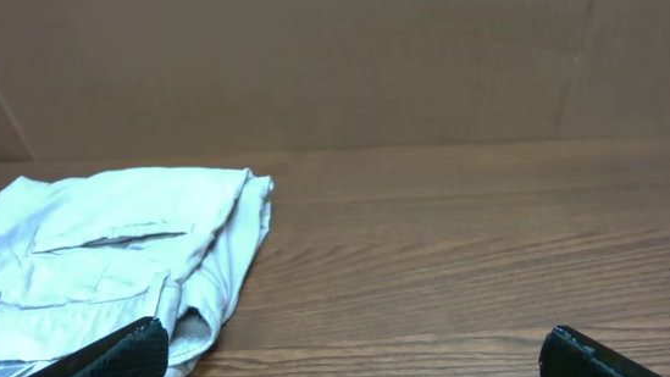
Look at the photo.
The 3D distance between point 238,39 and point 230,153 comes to 16.8cm.
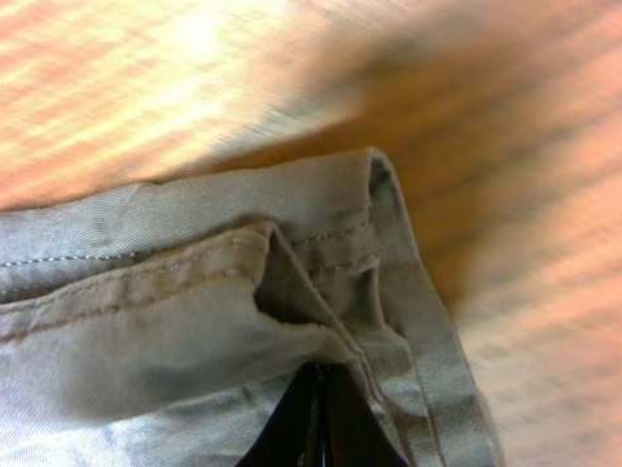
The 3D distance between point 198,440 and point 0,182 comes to 7.6cm.
